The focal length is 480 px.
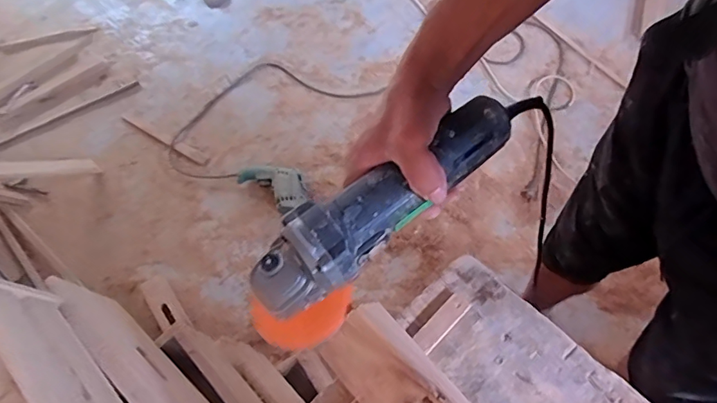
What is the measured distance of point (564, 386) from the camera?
0.454m

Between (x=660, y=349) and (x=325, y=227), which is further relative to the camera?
(x=660, y=349)

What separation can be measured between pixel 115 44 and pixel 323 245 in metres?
1.735

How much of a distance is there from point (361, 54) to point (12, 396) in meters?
1.358

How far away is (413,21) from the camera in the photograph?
162.8 centimetres

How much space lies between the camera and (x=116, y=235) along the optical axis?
1398mm

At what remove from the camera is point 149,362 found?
663mm

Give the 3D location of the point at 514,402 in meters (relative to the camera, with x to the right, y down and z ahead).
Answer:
(0.151, 0.194, 0.451)

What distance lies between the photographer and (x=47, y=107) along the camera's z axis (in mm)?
1637

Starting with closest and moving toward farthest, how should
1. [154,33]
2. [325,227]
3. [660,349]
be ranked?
[325,227]
[660,349]
[154,33]

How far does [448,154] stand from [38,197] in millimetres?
1476

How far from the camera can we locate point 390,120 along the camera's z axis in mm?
383

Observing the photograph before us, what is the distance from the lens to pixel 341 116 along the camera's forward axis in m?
1.536

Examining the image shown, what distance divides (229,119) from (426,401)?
1.346 metres

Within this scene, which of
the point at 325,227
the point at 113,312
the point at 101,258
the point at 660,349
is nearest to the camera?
the point at 325,227

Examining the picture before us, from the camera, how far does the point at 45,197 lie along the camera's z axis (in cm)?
146.2

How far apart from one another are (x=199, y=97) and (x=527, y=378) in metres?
1.445

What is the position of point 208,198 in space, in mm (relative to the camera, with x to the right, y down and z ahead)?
(-447, -9, 1446)

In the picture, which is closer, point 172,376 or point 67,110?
point 172,376

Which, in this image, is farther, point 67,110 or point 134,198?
point 67,110

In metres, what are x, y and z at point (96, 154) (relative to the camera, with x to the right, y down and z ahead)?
(-0.825, -0.147, 1.539)

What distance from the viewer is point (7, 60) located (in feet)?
5.764

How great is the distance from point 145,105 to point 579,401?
1.587 metres
